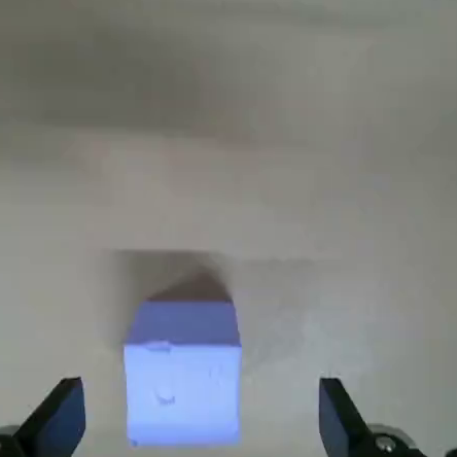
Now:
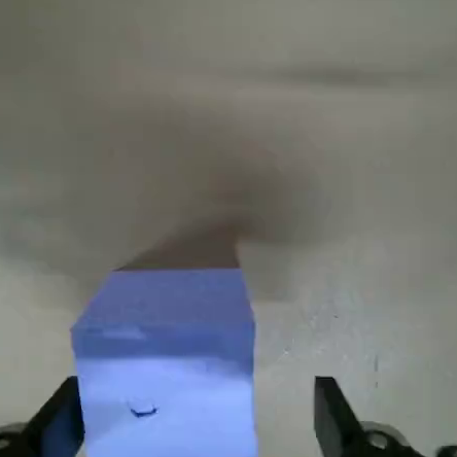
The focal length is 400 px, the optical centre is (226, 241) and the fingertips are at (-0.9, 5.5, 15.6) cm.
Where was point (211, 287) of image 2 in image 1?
[212, 317]
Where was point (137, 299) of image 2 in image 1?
[163, 323]
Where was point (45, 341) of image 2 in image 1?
[93, 349]
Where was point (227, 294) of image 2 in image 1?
[223, 323]
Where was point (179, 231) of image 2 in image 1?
[190, 272]
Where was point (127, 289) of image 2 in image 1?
[157, 315]
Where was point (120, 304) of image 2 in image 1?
[152, 327]
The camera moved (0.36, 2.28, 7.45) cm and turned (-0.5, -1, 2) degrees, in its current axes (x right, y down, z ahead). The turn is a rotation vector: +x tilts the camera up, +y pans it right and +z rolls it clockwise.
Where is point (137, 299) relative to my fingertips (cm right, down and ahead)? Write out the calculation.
In image 1: (163, 323)
Lens distortion: small
Corrected for the turn = (163, 323) rotated by (0.5, 1, -2) degrees = (173, 321)
Parallax in x = 173 − 137 = 36 px
Pixels from centre = 173 − 226 = -53 px
Depth = (focal length × move right − pixels from centre × move ahead) / parallax = (400 × 0.36 − (-53) × 7.45) / 36 = (144 − (-394.85)) / 36 = 538.85 / 36 = 15.0 cm
Right of the camera = (x − centre x) × depth / focal length = (137 − 226) × 15.0 / 400 = -3.3 cm
Down from the camera = (y − centre y) × depth / focal length = (299 − 241) × 15.0 / 400 = 2.2 cm
From the fingertips = (right, down, depth) − fingertips = (-3.3, 2.2, 15.0) − (-0.9, 5.5, 15.6) = (-2.4, -3.3, -0.6) cm
Between the fingers? no
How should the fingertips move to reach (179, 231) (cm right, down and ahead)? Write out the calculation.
In image 1: (190, 272)
Lens distortion: small
Corrected for the turn = (190, 272) rotated by (0.5, 1, -2) degrees = (198, 270)
Parallax in y = 270 − 231 = 39 px
Pixels from centre = 270 − 241 = 29 px
Depth = (focal length × move down − pixels from centre × move ahead) / parallax = (400 × 2.28 − 29 × 7.45) / 39 = (912 − 216.05) / 39 = 695.95 / 39 = 17.8 cm
Right of the camera = (x − centre x) × depth / focal length = (179 − 226) × 17.8 / 400 = -2.1 cm
Down from the camera = (y − centre y) × depth / focal length = (231 − 241) × 17.8 / 400 = -0.4 cm
From the fingertips = (right, down, depth) − fingertips = (-2.1, -0.4, 17.8) − (-0.9, 5.5, 15.6) = (-1.2, -5.9, 2.2) cm
Between the fingers? no
